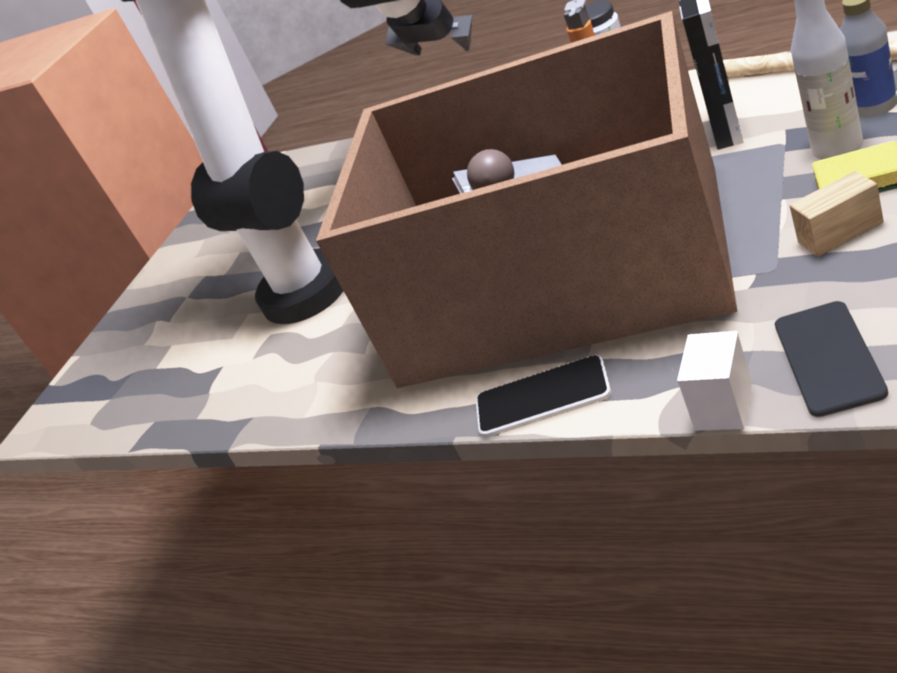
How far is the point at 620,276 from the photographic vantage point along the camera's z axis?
1130 millimetres

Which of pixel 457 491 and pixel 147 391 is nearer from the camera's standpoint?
pixel 147 391

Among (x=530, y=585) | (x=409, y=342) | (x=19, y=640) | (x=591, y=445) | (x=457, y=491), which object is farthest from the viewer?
(x=19, y=640)

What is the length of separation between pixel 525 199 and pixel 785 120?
500 millimetres

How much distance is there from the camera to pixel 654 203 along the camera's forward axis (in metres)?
1.070

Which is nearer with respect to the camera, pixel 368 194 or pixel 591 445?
pixel 591 445

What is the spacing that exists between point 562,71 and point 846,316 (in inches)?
18.13

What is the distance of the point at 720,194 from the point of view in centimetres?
132.2

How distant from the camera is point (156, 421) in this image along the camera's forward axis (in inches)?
55.67

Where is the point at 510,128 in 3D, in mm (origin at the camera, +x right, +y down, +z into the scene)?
(79, -263, 1354)

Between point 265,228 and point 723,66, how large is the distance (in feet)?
2.016

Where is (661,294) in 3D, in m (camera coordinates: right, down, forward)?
(0.227, -0.045, 1.139)

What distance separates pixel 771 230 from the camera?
1228 mm

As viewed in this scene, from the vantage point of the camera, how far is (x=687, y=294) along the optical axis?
1.136 meters

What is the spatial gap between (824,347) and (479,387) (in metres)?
0.374

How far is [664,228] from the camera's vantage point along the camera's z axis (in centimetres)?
108.7

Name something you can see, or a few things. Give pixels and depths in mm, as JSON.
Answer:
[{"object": "block", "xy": [715, 381], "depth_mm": 982}]

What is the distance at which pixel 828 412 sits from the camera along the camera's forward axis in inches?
38.63
